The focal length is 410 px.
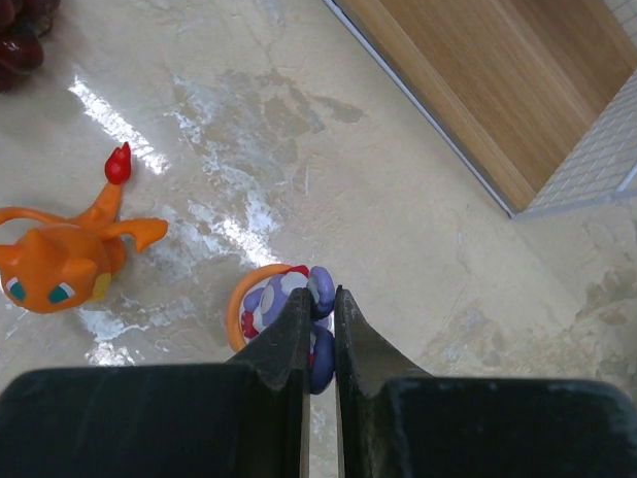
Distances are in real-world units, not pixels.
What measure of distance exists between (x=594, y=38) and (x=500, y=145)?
0.134 m

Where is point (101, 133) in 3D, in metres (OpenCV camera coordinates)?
(-0.118, -0.058, 0.223)

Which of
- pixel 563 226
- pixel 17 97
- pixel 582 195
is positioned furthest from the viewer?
pixel 563 226

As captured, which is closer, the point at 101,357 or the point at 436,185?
the point at 101,357

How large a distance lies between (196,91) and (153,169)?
5.3 cm

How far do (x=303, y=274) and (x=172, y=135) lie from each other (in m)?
0.125

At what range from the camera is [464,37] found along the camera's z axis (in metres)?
0.279

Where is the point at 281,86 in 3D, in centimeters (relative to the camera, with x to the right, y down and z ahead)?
(-2.3, -9.5, 25.4)

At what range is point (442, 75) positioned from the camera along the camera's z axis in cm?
27.2

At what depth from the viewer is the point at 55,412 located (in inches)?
1.26

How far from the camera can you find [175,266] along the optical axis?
22.8 centimetres

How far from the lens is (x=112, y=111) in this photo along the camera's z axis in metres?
0.226

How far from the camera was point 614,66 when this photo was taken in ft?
1.047

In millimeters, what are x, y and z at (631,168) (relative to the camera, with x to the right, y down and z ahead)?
(176, -40, 222)

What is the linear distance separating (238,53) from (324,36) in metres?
0.058

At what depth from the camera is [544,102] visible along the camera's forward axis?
29.4 cm

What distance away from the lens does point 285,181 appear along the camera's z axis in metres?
0.249

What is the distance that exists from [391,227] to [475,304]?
8.3cm

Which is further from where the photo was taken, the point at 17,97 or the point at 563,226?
the point at 563,226

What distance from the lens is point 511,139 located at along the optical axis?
28.3 cm

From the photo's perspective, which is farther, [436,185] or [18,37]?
[436,185]

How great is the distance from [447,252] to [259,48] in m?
0.180

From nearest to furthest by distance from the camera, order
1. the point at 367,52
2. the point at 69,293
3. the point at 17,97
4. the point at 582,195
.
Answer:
the point at 69,293
the point at 17,97
the point at 582,195
the point at 367,52
